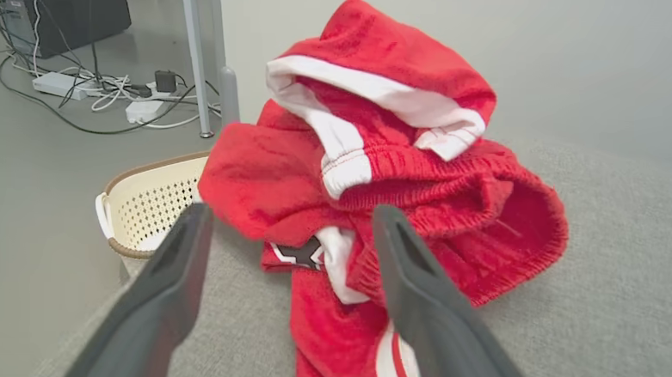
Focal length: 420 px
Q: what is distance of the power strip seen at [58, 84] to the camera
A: ~148.1cm
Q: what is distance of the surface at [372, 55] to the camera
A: ~19.4cm
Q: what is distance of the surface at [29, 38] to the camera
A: ~152.1cm
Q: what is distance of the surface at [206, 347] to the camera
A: ~21.5cm
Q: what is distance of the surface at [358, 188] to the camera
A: ~20.3cm
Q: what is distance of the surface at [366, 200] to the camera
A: ~20.5cm
